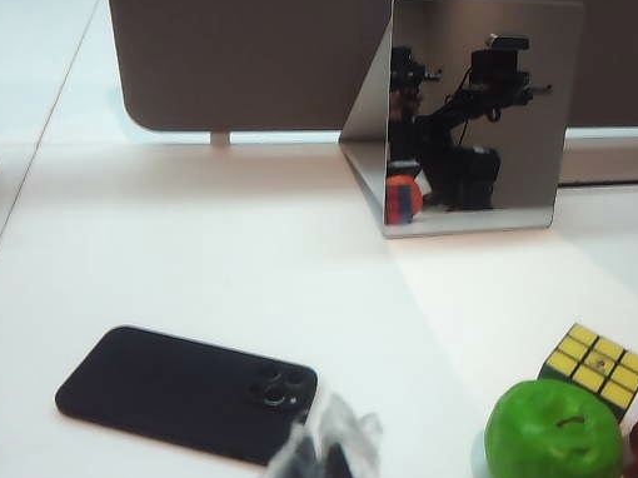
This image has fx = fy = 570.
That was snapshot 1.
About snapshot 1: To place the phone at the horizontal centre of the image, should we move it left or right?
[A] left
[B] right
B
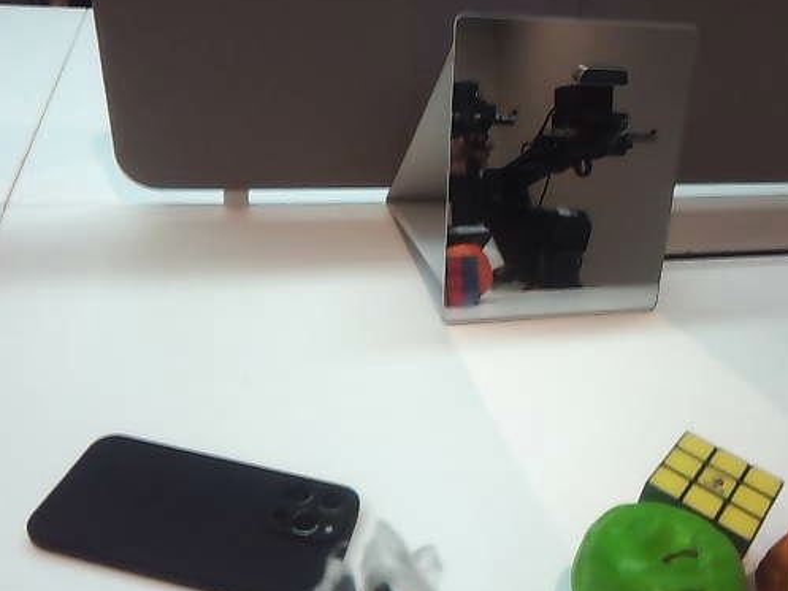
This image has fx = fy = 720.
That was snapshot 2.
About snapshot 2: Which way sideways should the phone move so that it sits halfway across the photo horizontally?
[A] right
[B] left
A
